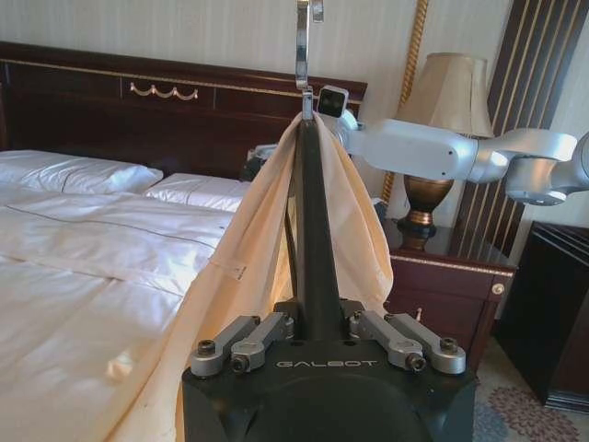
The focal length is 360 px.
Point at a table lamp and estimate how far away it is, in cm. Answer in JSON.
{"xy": [448, 94], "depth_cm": 139.1}
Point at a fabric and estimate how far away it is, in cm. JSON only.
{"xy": [43, 170], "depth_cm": 159.4}
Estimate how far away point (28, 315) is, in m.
0.69
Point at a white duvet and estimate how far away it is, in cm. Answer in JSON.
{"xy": [98, 269], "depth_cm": 86.2}
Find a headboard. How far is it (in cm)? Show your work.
Position in the image: (68, 101)
Endpoints: (140, 162), (152, 58)
Apparent size = sqrt((152 - 140)^2 + (162 - 58)^2) = 105 px
True size: about 51.6 cm
Depth = focal length * true size / apparent size = 360 * 51.6 / 105 = 176.9 cm
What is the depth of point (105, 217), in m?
1.07
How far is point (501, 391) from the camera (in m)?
1.55
